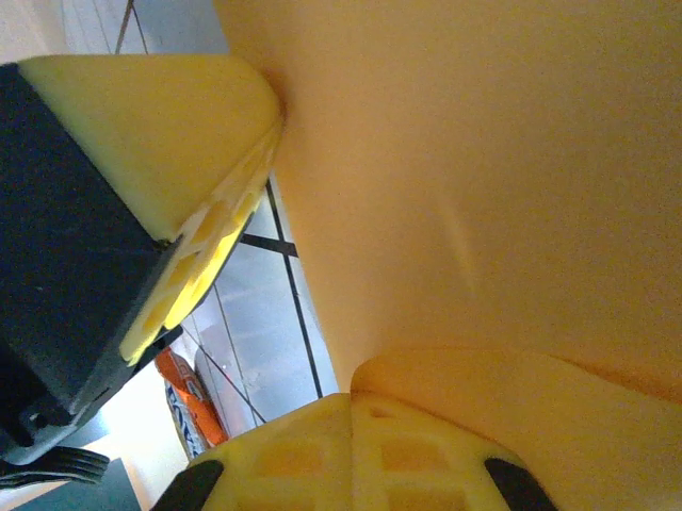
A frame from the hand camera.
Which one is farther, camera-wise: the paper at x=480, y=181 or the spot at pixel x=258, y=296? the spot at pixel x=258, y=296
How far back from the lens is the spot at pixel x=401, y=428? 7.3cm
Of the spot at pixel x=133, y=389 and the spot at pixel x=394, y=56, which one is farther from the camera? the spot at pixel x=133, y=389
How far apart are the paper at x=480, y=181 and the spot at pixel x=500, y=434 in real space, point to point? 4.1cm
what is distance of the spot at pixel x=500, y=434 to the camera 6.7cm
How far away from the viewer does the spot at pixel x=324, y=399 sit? 8.5cm
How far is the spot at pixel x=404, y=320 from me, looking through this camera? 8.1cm
